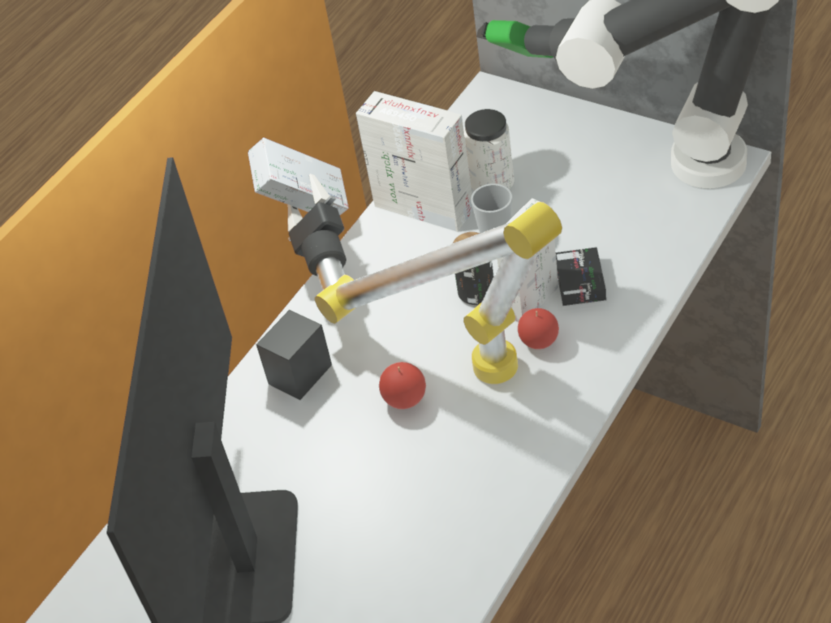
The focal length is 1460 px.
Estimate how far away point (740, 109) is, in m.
2.385
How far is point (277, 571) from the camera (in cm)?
202.3
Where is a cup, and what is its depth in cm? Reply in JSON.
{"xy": [492, 206], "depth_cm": 238.7}
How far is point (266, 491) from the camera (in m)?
2.117
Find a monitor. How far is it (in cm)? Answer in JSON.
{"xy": [191, 456], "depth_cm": 183.3}
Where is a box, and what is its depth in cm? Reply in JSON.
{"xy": [580, 277], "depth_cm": 230.0}
